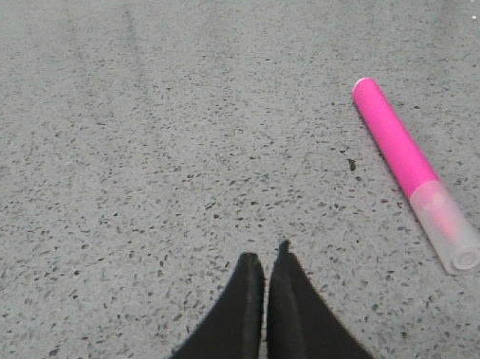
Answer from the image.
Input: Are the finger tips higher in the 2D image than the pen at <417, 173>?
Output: no
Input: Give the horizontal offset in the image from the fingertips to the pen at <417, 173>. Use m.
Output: 0.063 meters right
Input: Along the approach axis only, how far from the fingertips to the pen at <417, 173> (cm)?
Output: 7.9 centimeters
